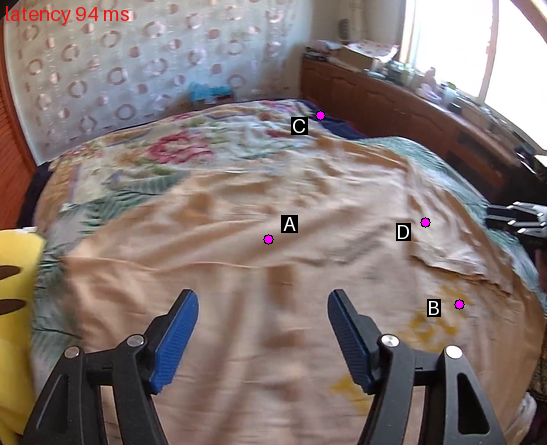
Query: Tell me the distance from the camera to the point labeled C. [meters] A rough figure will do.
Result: About 1.14 meters.
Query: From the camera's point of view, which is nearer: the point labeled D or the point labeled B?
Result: The point labeled B.
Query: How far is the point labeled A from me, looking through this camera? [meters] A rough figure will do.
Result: About 0.20 meters.
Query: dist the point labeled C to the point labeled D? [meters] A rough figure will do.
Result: About 1.07 meters.
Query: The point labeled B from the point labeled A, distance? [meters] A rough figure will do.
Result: About 0.20 meters.
